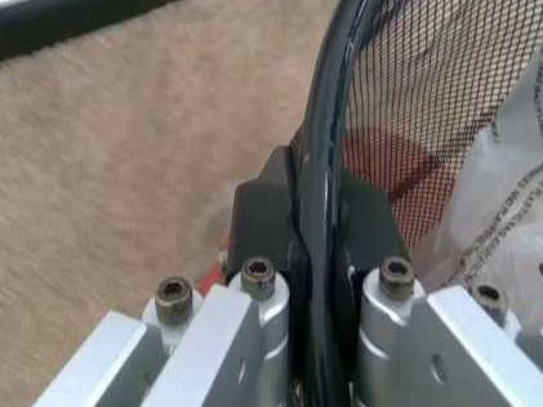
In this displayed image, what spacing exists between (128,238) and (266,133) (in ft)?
0.566

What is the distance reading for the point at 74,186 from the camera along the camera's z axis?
362 millimetres

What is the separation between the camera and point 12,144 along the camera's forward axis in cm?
34.7

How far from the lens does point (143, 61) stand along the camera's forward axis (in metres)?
0.418

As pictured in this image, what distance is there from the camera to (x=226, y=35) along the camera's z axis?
46.9cm

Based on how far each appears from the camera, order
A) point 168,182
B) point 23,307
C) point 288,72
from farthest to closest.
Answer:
point 288,72, point 168,182, point 23,307

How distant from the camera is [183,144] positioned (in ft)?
1.370

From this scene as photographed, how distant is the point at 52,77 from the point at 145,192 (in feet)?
0.374

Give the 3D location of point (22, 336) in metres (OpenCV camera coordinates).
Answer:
(-0.189, 0.076, 0.320)

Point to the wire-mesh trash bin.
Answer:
(441, 54)

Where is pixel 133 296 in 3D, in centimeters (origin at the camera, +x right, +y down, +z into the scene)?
(-11.8, 6.0, 36.1)

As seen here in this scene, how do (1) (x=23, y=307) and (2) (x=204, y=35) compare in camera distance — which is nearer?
(1) (x=23, y=307)

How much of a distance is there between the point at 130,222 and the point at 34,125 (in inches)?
4.08

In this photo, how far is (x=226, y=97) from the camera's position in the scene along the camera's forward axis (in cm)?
45.1

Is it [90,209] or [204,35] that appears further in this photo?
[204,35]

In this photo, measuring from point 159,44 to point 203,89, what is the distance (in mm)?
57

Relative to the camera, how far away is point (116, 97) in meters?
0.397

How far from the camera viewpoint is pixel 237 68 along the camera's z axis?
0.466 m
